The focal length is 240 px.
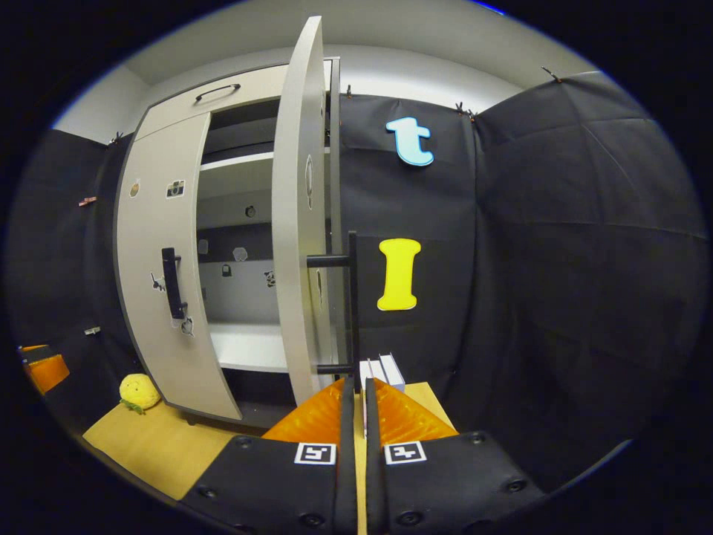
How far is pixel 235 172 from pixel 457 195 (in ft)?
2.695

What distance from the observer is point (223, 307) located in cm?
63.3

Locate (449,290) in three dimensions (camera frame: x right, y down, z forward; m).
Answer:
(0.385, 0.105, 0.925)

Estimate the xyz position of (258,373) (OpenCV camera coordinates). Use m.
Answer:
(-0.312, 0.378, 0.638)

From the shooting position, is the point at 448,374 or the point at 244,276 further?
the point at 448,374

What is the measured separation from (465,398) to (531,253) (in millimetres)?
867

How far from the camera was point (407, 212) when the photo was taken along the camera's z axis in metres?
0.851

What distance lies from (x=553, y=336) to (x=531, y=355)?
0.454 feet

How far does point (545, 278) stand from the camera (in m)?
0.682

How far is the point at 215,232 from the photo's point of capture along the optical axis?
1.999ft

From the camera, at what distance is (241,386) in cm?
55.8

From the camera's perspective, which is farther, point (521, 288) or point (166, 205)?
point (521, 288)

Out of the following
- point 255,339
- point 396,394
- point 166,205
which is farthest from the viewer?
point 255,339

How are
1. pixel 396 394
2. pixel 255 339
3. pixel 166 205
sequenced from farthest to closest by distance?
pixel 255 339, pixel 166 205, pixel 396 394

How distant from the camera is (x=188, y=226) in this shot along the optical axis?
35.3cm

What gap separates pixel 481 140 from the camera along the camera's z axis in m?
0.869

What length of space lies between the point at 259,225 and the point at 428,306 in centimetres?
70.5

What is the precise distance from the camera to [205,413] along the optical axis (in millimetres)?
386

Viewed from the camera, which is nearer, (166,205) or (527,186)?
(166,205)

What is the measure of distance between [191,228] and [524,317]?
1107mm

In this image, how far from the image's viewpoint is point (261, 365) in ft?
1.275

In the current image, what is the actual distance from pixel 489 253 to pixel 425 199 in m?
0.387

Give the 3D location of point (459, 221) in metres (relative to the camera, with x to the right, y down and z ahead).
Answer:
(0.422, -0.215, 0.898)
